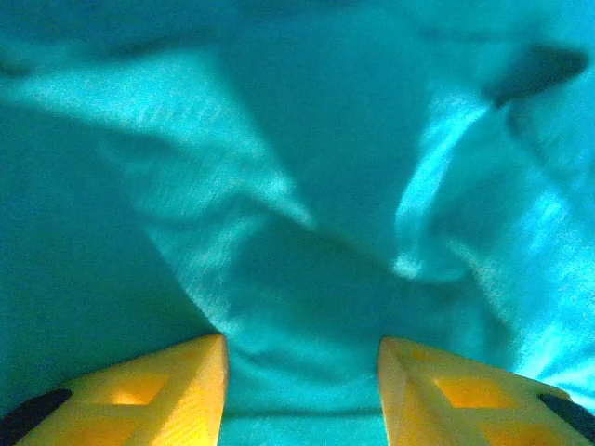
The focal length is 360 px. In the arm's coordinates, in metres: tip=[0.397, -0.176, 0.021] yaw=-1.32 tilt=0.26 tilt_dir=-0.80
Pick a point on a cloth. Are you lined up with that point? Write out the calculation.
Cloth: at (323, 178)
Where the gripper would land: (300, 349)
Offset right in the picture ≈ 0.006 m
Offset up in the picture ≈ 0.045 m
Picture right, in the arm's axes = (cos(yaw), sin(yaw)) = (cos(-1.32), sin(-1.32)) = (0.248, -0.969)
Picture up, in the arm's axes = (-sin(yaw), cos(yaw)) = (0.969, 0.248)
Move = offset right · picture right + offset up · picture up = 0.006 · (0.248, -0.969) + 0.045 · (0.969, 0.248) = (0.045, 0.005) m
New position = tip + move = (0.397, -0.176) + (0.045, 0.005) = (0.442, -0.171) m
Distance to move = √(0.045² + 0.005²) = 0.045 m
Lined up (within 0.02 m)? 0.045 ≥ 0.02, so no
